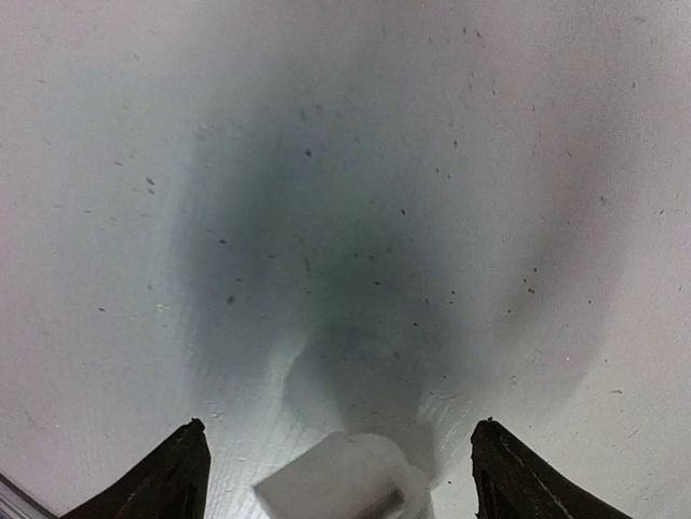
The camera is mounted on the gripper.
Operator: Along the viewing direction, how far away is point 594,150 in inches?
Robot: 3.5 inches
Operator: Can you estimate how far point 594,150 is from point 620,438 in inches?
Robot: 4.6 inches
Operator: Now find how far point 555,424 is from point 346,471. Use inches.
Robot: 3.1 inches
